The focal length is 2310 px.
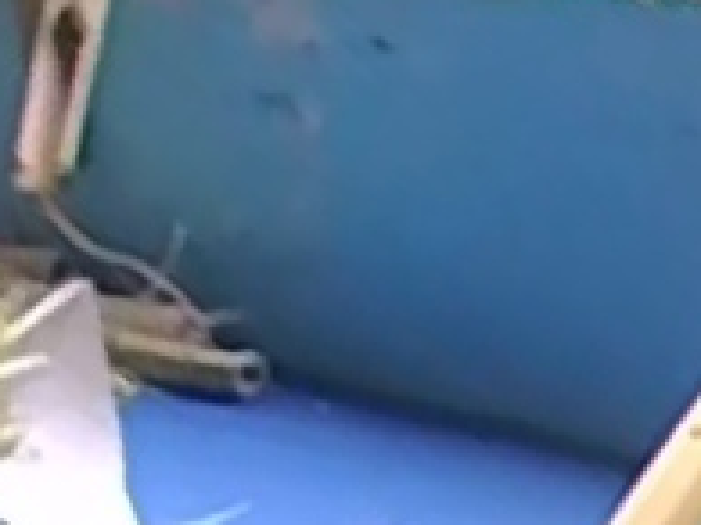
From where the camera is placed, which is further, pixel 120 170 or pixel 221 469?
pixel 120 170

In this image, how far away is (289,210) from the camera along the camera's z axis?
98.2 centimetres

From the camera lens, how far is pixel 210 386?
96.9cm

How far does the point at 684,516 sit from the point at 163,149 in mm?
394

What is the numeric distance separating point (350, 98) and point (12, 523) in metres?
0.27

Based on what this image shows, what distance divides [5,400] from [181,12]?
19.7 centimetres

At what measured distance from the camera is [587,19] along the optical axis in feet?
3.08

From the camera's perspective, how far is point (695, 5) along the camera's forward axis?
3.053 ft

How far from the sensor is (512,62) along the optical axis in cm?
95.0

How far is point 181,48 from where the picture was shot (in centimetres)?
100.5

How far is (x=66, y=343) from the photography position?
94.8 cm

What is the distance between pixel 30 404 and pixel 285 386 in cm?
11.7

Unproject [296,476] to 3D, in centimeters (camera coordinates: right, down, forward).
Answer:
(-2.1, 8.4, 91.2)

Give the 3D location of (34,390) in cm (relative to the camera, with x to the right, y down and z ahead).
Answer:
(-12.3, 5.0, 92.4)

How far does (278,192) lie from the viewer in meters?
0.98

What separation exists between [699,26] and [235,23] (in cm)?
20.2

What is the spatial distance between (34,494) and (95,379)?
0.09 metres

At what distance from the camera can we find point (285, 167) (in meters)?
0.98

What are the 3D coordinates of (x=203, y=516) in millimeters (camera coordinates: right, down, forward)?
(-53, 93, 855)
